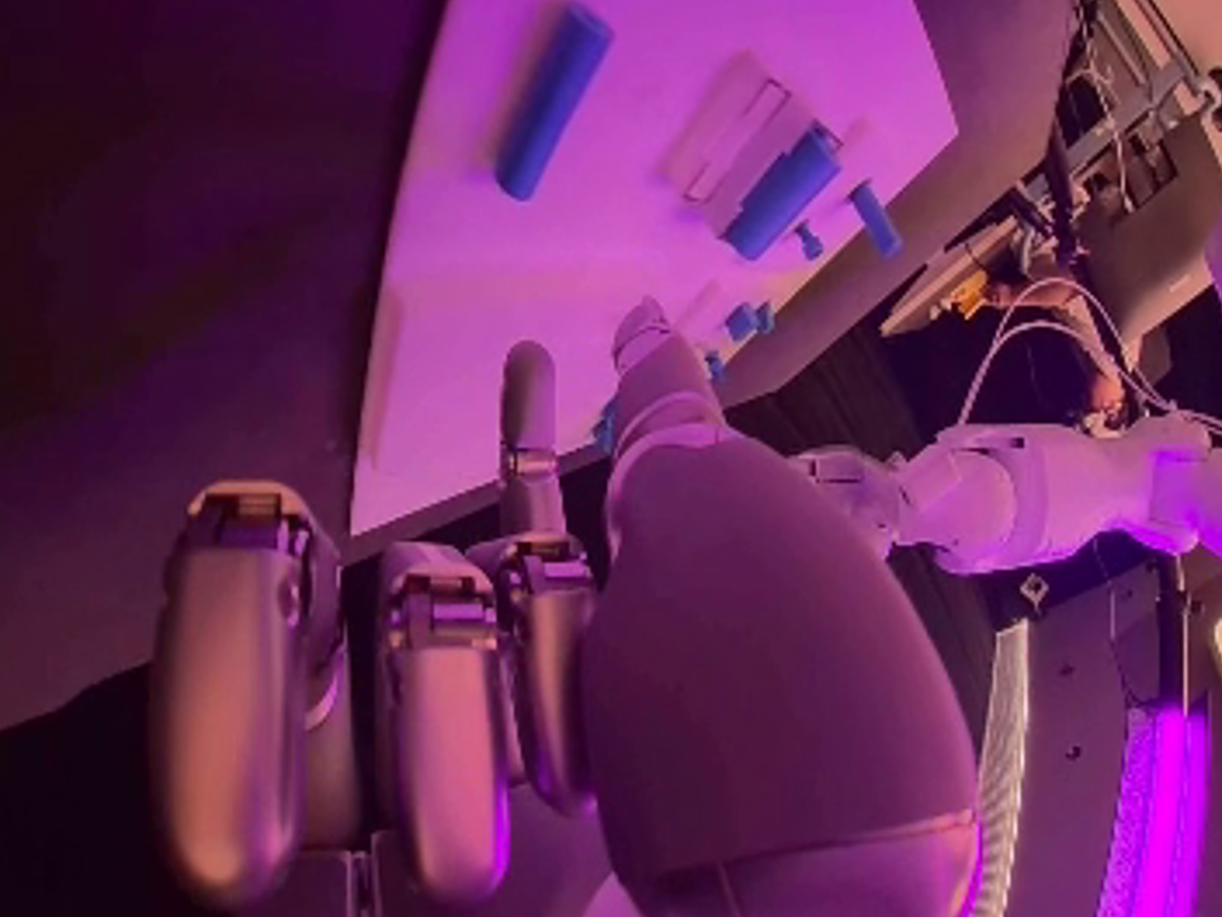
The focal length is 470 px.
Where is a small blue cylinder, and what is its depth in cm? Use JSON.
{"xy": [578, 46], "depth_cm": 9.6}
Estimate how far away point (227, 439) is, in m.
0.157
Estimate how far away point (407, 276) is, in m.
0.150
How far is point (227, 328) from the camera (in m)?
0.119
